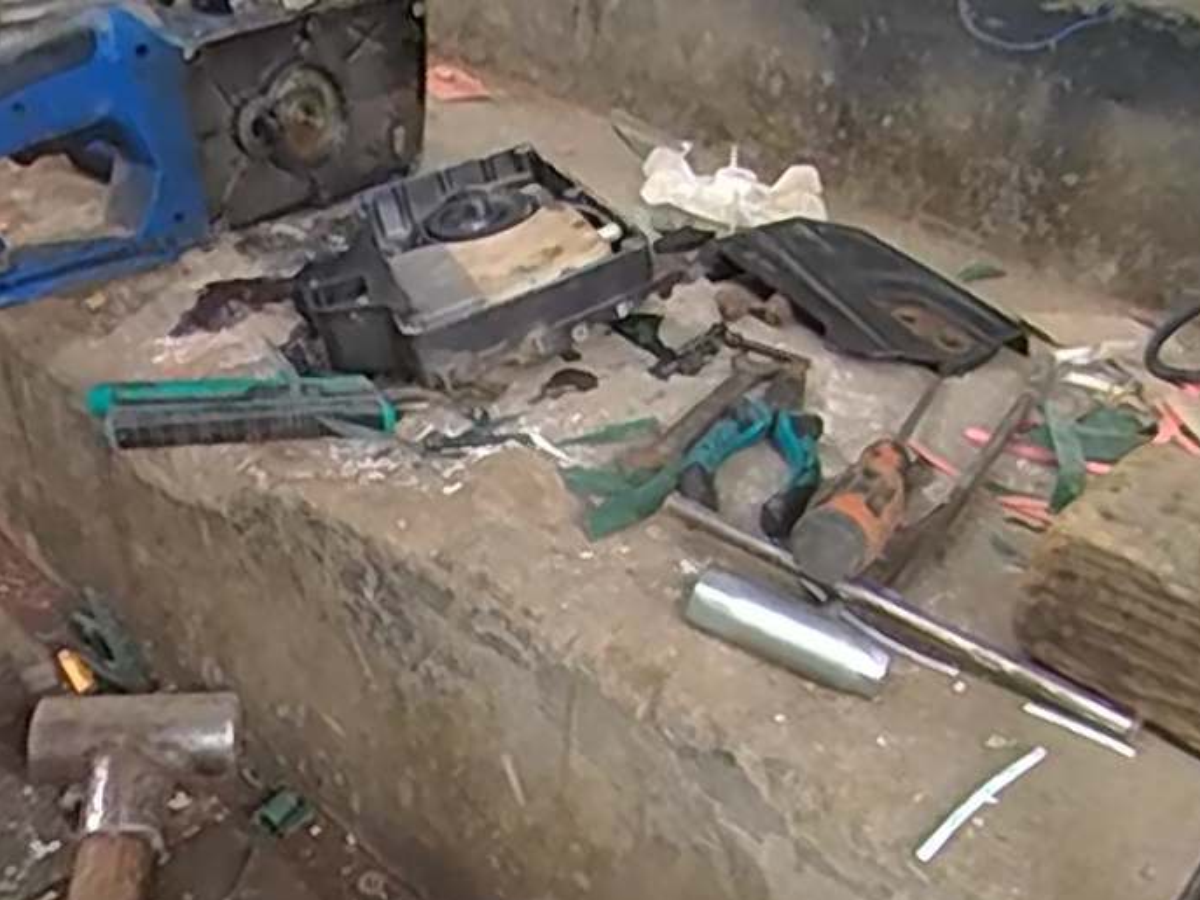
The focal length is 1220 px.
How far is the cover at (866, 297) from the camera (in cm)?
67.8
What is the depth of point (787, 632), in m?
0.41
